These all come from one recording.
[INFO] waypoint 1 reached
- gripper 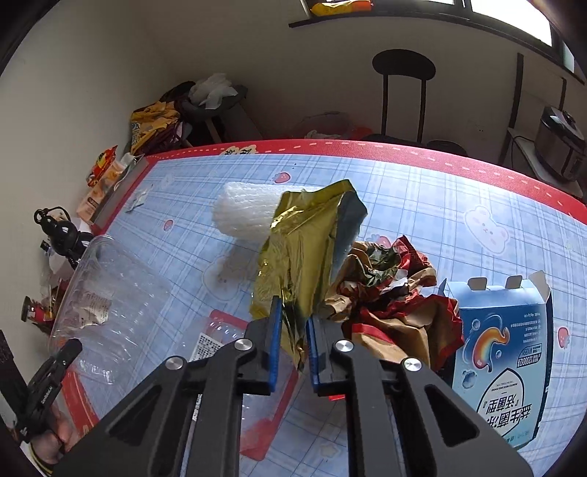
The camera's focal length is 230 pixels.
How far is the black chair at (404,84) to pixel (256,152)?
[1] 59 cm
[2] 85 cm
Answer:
[2]
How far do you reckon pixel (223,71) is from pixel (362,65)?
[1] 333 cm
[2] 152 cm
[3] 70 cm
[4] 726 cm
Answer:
[3]
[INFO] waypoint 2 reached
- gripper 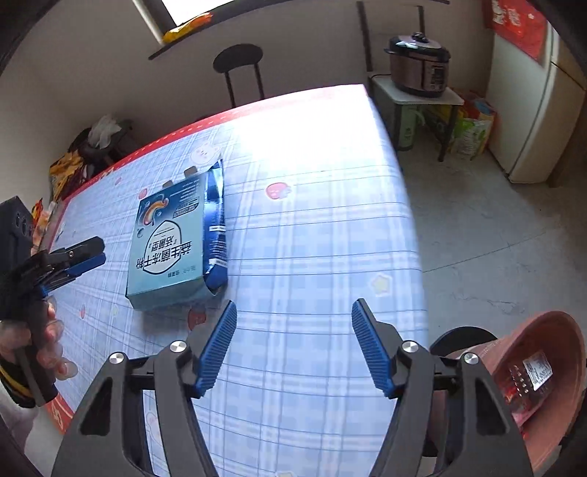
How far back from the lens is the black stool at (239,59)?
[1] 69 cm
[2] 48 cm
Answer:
[1]
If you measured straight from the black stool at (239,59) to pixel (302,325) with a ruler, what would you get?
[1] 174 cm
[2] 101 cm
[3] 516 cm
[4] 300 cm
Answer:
[2]
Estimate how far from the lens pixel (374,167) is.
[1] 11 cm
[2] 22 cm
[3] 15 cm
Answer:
[2]
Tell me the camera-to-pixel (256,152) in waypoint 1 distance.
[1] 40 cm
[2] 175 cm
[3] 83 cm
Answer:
[1]
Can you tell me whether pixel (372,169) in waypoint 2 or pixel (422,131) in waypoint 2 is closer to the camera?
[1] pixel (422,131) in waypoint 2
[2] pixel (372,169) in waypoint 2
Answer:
[2]
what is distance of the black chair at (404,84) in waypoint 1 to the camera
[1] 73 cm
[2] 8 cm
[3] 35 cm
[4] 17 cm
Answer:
[1]
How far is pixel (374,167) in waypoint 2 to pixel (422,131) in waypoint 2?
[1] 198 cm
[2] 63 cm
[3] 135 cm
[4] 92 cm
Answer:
[3]
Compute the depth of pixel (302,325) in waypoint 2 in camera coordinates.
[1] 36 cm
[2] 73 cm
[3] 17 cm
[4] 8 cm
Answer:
[3]
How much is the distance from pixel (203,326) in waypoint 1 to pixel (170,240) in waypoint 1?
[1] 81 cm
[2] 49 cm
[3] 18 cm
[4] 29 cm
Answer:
[3]
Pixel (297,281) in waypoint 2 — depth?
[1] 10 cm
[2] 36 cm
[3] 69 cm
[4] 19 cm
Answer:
[4]
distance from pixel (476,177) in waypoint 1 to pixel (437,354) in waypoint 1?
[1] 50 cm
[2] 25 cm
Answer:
[2]
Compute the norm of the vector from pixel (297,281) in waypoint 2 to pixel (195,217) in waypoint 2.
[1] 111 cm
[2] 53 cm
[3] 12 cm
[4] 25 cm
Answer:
[3]
